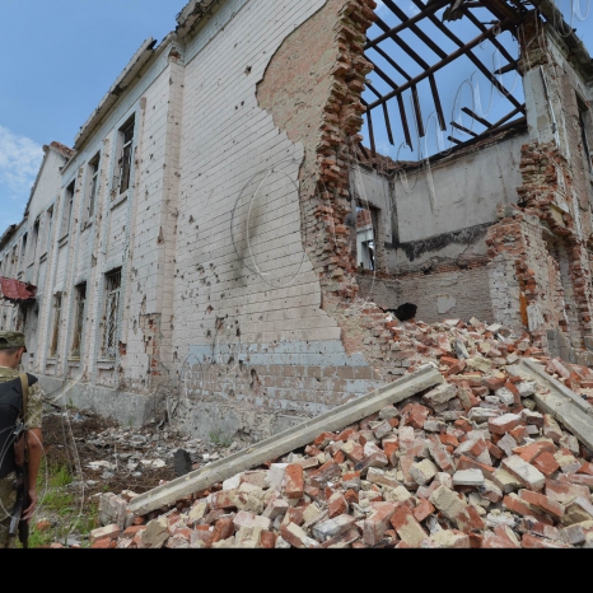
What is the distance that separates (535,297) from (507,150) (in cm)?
429

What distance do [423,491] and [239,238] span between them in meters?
4.35

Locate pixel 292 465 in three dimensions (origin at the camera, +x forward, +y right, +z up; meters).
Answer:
(3.59, -0.04, -1.22)

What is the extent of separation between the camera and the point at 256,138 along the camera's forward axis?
21.2 ft

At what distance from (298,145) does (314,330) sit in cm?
228

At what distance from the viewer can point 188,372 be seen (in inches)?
291

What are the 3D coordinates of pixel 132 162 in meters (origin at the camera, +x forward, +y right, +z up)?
(9.58, -3.44, 2.82)

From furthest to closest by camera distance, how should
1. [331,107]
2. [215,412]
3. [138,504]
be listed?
1. [215,412]
2. [331,107]
3. [138,504]

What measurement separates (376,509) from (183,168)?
689 centimetres

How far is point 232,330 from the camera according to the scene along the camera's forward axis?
657 centimetres

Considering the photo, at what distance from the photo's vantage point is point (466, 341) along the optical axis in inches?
195

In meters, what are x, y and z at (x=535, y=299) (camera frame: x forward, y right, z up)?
(7.23, 3.59, -0.03)

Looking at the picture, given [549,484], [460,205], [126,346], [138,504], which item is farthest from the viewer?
[460,205]

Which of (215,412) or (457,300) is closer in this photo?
(215,412)

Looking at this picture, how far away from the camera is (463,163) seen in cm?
1073

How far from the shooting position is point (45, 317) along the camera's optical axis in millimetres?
14025

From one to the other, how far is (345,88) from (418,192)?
677 centimetres

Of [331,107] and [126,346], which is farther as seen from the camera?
[126,346]

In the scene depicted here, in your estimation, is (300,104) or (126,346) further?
(126,346)

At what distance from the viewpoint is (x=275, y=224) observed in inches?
233

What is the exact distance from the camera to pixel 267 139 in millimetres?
6241

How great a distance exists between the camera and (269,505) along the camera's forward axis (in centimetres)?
317

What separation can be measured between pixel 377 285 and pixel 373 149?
3.30 meters
